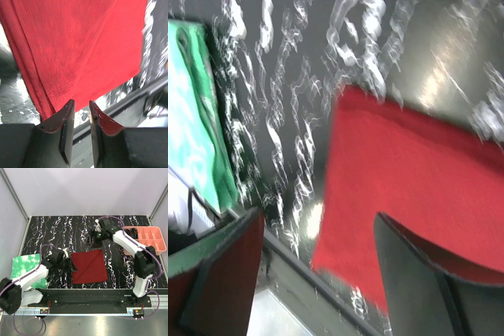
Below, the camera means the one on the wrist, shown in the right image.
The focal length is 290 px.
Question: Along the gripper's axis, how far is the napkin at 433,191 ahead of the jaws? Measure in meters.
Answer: 0.07m in the pointing direction.

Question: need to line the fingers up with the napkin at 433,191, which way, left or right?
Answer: I'd say right.

